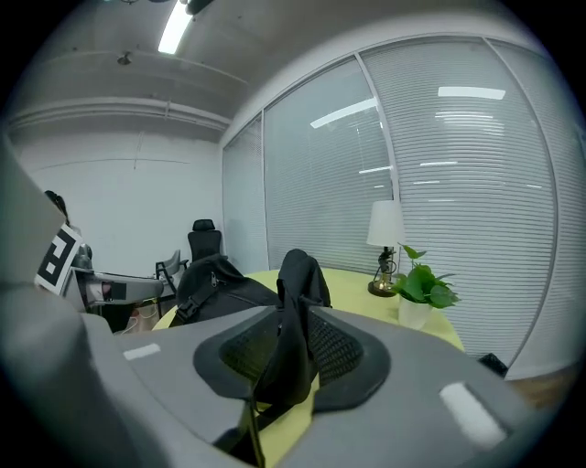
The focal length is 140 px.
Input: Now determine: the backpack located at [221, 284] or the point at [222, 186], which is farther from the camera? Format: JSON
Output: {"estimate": "point at [222, 186]"}
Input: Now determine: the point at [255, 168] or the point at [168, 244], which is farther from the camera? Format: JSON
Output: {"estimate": "point at [168, 244]"}
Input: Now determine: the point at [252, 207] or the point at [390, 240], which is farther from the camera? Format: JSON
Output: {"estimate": "point at [252, 207]"}
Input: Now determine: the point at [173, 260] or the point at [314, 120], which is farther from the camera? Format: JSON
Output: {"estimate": "point at [173, 260]"}
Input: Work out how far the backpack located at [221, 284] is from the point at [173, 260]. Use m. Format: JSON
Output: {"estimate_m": 1.84}
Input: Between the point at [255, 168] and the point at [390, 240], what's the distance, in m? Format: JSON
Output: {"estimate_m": 1.44}
